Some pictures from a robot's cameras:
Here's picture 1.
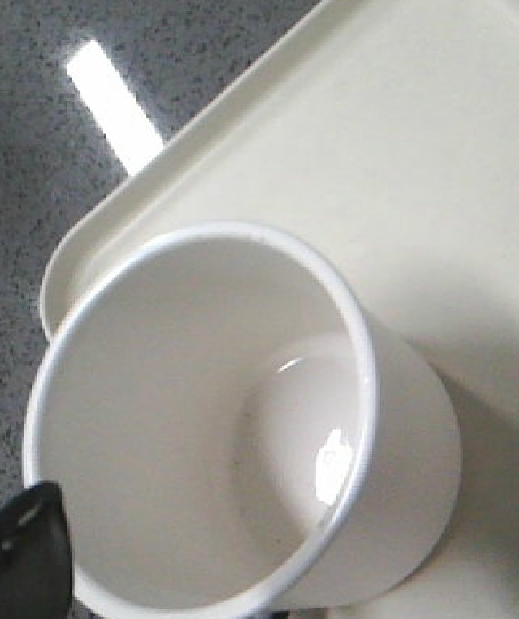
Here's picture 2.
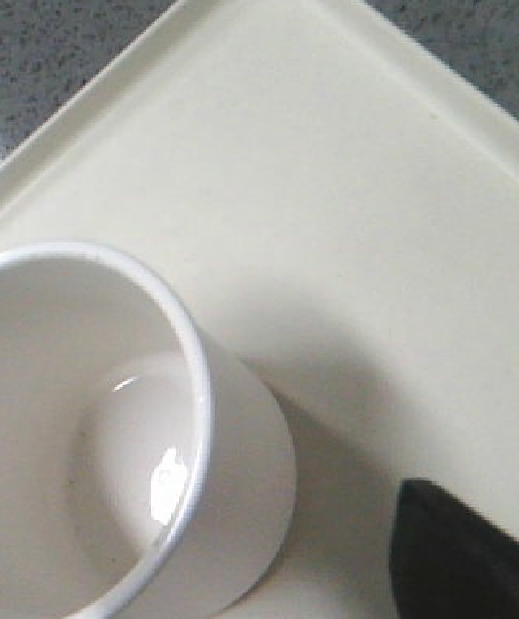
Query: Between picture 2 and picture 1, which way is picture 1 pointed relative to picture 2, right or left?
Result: Left
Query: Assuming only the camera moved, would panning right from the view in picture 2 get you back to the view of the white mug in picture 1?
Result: No
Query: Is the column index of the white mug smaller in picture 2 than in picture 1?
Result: Yes
